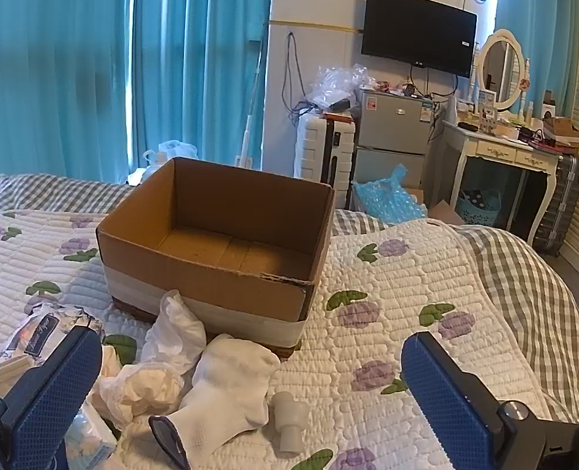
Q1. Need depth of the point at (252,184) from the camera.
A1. 462 mm.

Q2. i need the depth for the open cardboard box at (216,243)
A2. 495 mm.

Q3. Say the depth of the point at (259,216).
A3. 485 mm.

